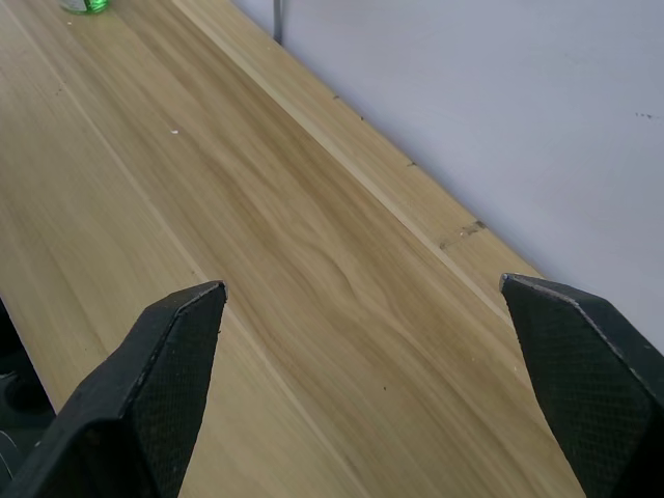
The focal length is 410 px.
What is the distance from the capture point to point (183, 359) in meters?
0.074

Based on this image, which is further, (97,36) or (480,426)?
(97,36)

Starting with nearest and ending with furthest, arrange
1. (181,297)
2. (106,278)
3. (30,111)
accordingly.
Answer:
(181,297) → (106,278) → (30,111)

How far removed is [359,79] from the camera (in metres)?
0.373

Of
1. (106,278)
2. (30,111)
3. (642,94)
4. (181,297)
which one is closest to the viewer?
(181,297)

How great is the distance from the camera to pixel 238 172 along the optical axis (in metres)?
0.319

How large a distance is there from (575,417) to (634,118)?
0.216 metres

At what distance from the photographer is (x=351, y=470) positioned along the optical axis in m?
0.219

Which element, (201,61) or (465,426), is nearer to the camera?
(465,426)

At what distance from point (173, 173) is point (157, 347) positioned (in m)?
0.272

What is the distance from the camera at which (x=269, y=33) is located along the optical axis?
457 mm

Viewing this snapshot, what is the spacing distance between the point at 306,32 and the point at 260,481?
39.3cm

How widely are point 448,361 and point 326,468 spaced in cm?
10.0

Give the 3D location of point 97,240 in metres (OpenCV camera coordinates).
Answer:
(-0.162, -0.006, 0.274)

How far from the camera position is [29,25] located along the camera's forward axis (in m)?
0.387

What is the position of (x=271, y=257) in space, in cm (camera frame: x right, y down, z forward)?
(-4.3, 0.7, 28.0)

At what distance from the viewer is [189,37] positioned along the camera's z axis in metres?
0.405

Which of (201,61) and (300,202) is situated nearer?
(300,202)

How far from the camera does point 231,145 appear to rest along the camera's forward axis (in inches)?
13.15

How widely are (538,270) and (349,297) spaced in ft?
0.520

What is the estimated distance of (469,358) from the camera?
26.3cm

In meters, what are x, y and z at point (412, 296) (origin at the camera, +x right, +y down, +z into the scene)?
(0.055, 0.033, 0.281)

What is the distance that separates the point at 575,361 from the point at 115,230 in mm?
286
